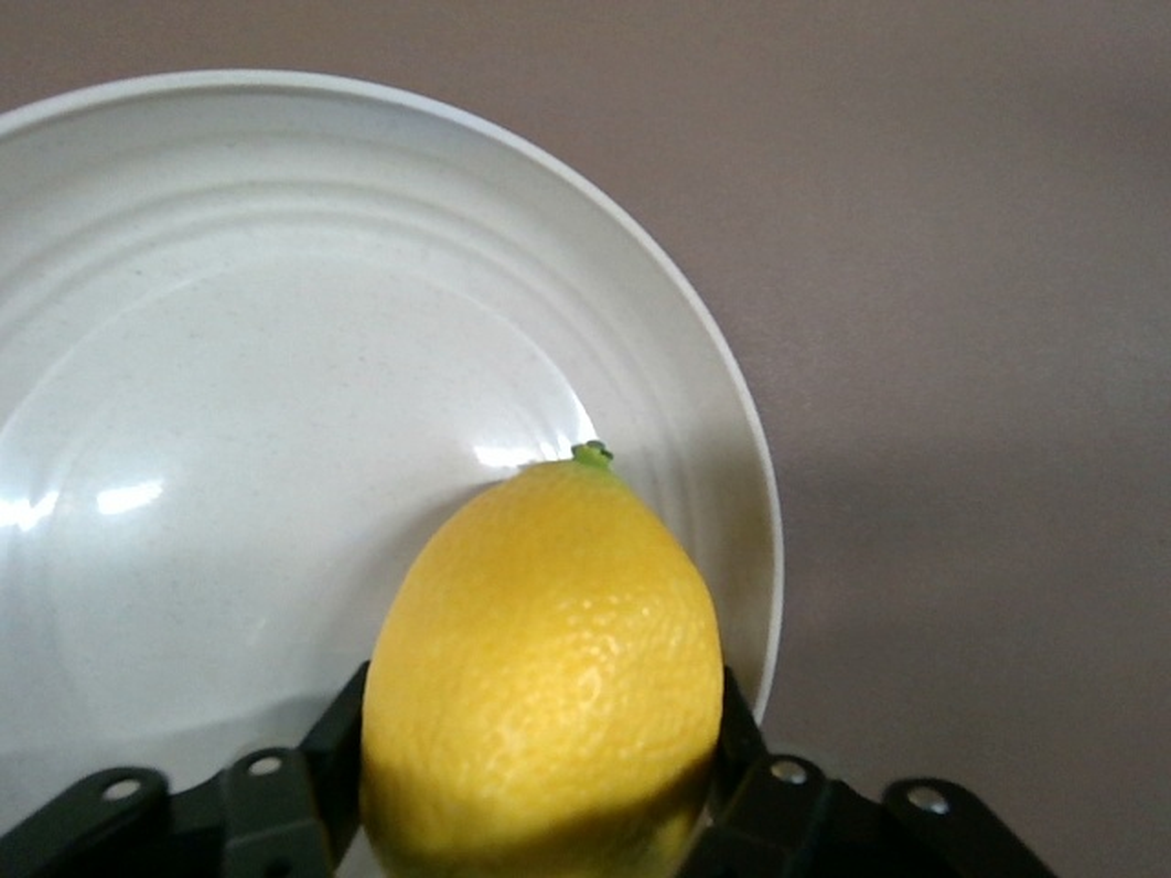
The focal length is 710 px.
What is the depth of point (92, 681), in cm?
13.6
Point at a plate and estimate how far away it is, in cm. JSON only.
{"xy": [306, 302], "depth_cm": 15.2}
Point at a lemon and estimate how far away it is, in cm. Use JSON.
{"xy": [546, 677], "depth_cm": 10.7}
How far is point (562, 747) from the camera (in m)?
0.104
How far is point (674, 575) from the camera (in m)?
0.127
